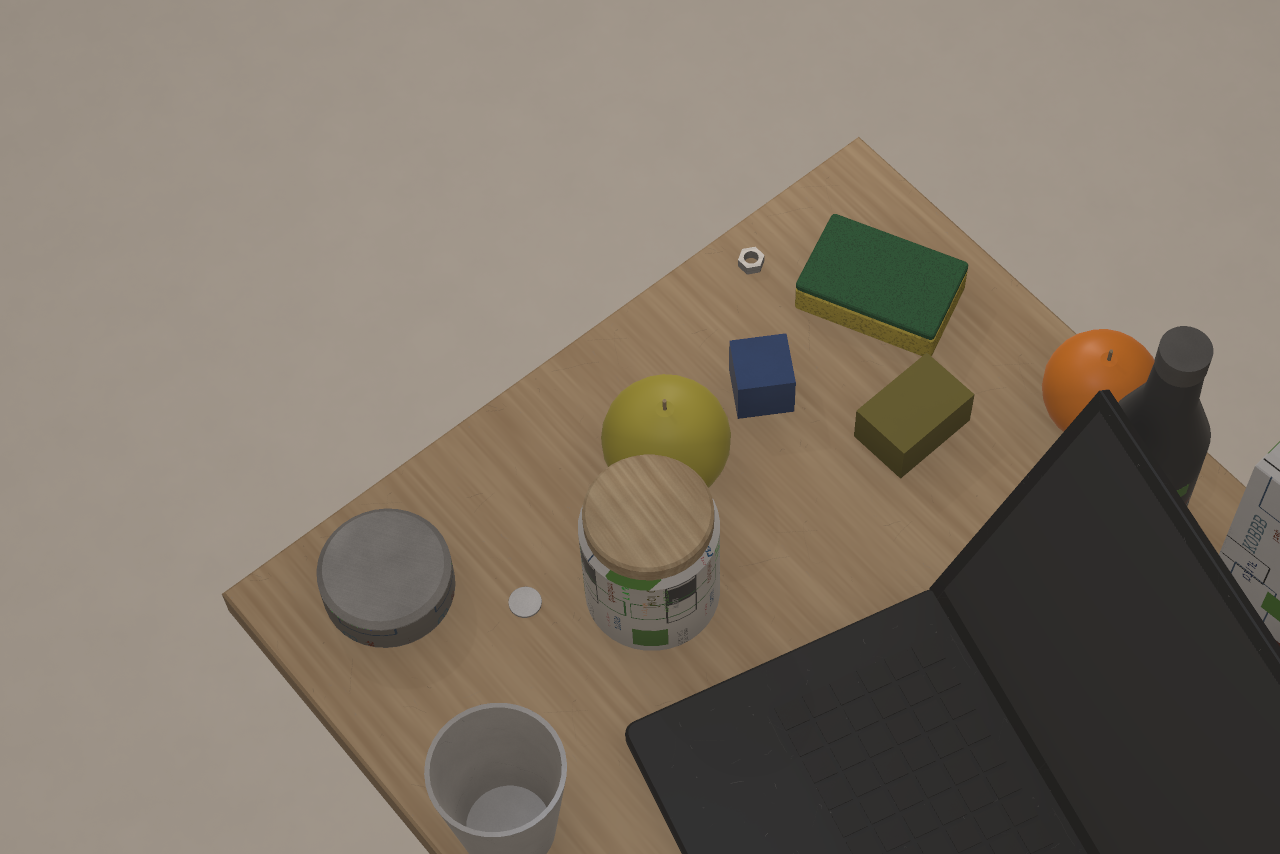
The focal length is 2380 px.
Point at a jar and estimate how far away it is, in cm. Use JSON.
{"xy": [650, 552], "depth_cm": 140.6}
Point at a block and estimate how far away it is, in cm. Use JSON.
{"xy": [762, 376], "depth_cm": 155.1}
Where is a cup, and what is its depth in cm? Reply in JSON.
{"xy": [498, 779], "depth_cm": 144.5}
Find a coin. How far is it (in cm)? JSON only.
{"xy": [525, 602], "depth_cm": 151.6}
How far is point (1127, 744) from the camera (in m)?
1.377
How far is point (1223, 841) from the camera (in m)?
1.325
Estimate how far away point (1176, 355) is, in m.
1.325
